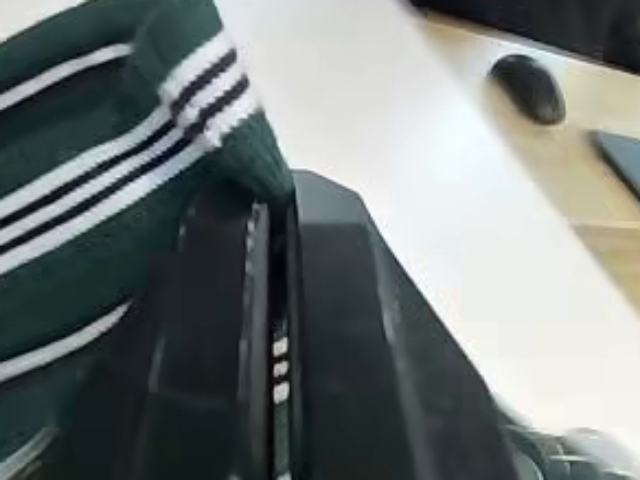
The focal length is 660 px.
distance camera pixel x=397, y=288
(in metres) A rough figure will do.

about 0.07 m

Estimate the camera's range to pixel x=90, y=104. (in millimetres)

about 88 mm

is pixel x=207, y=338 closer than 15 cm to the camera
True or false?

true

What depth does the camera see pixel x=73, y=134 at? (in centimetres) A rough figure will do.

about 9 cm

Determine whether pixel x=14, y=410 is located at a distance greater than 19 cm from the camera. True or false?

false

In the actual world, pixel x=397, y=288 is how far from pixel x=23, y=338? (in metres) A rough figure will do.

about 0.06 m

